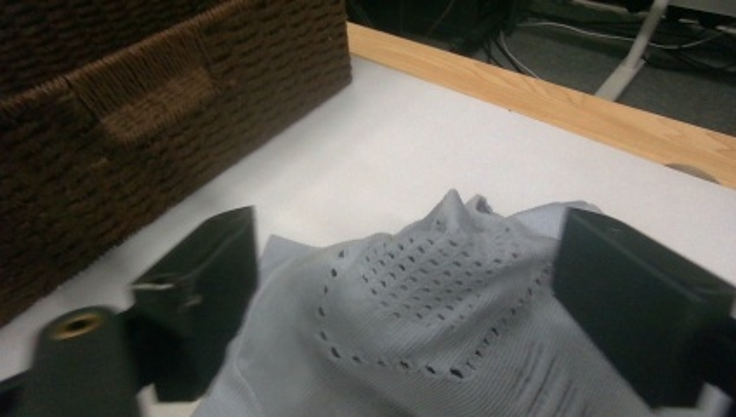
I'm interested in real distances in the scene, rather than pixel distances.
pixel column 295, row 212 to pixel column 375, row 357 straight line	8.1 inches
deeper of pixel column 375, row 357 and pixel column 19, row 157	Pixel column 19, row 157
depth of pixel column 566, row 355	3.9 inches
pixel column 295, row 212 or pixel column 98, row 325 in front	Pixel column 98, row 325
